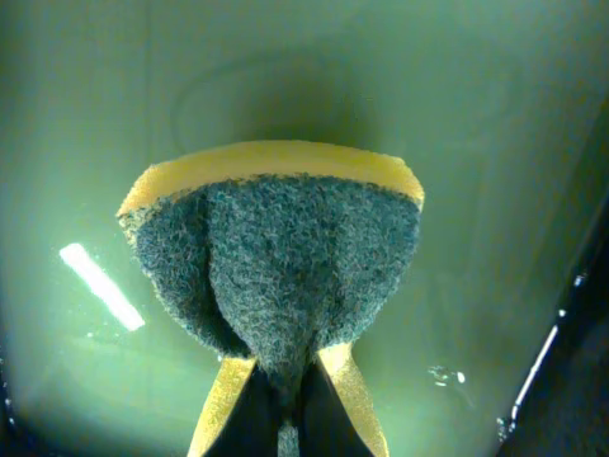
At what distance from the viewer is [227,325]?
0.092m

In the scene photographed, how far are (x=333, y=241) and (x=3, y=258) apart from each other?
0.375 feet

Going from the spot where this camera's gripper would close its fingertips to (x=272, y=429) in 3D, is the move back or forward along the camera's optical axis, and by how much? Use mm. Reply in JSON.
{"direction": "back", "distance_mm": 33}

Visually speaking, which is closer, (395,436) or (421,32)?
(421,32)

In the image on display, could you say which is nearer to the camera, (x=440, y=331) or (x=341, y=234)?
(x=341, y=234)

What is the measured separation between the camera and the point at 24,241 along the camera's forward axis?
128mm

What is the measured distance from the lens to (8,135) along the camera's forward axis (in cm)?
11.6

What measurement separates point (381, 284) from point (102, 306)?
0.307ft

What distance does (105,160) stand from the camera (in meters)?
0.114

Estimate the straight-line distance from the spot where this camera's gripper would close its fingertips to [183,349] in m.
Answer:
0.054

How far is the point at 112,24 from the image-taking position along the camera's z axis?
0.330 ft

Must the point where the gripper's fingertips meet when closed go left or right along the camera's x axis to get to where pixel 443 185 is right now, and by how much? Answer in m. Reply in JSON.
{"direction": "right", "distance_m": 0.037}

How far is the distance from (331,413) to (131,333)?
93 millimetres

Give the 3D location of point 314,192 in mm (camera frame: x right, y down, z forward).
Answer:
(2, -7, 83)

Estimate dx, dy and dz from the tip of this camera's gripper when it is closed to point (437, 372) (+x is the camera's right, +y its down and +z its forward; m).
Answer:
(0.042, 0.008, 0.025)

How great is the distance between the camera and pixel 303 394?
0.242 feet

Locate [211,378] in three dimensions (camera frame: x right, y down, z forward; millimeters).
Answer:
(-31, 50, 137)

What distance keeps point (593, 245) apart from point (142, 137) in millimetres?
117

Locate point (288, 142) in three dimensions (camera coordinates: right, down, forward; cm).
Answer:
(-0.4, -2.1, 10.0)

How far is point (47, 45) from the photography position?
10.5 centimetres

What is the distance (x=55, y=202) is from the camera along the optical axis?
0.122m

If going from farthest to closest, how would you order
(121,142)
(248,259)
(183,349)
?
(183,349)
(121,142)
(248,259)

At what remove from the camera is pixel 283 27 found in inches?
3.72

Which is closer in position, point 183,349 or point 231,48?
point 231,48

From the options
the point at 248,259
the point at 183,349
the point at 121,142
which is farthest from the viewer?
the point at 183,349

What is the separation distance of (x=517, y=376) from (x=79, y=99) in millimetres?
143

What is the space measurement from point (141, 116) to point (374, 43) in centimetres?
6.2
